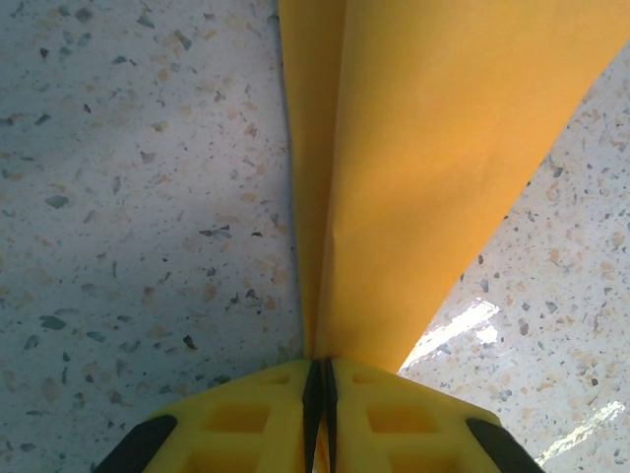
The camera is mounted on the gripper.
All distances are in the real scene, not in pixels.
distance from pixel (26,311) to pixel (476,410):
9 centimeters.
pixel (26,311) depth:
8 centimeters.
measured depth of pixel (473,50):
7 centimeters.
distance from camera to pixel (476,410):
7 centimeters.
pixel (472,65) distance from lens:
8 centimeters.
